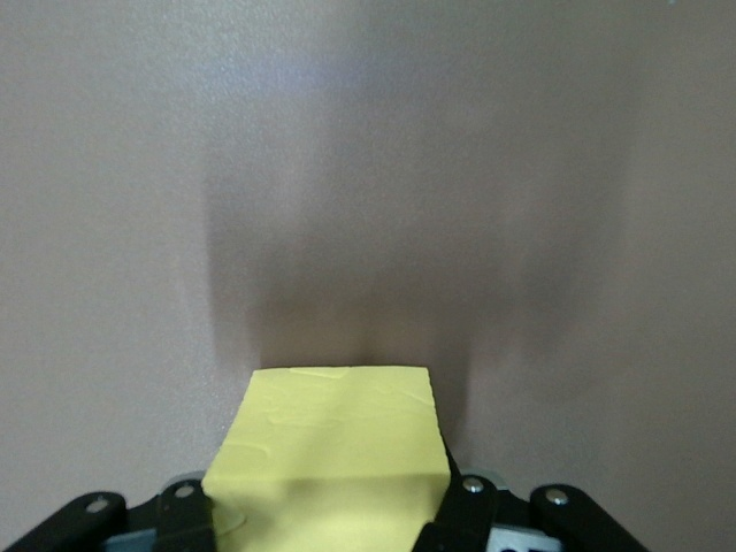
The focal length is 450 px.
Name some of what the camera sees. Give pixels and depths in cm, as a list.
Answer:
- yellow block (334, 443): 11.9 cm

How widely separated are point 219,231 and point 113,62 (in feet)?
0.21

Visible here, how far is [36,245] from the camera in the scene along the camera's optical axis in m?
0.15

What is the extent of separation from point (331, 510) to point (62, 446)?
123mm

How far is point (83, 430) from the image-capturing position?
16.6 centimetres

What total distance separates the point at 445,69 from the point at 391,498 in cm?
13.1

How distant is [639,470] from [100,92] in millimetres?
249

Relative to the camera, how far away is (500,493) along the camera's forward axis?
118 millimetres

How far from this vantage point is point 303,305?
16.3cm

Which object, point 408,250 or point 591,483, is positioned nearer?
point 408,250

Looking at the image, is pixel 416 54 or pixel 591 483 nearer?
pixel 416 54

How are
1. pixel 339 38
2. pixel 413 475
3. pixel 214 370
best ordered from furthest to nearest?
pixel 214 370, pixel 339 38, pixel 413 475

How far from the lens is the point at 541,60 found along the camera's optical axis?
0.489 feet

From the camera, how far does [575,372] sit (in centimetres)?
17.4

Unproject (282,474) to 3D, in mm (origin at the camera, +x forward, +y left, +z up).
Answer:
(107, 21, -48)

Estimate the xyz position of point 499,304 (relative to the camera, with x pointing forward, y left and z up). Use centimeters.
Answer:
(16.7, -4.8, -1.0)

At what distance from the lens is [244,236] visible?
6.15 inches

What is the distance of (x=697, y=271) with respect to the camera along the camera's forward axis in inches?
6.60
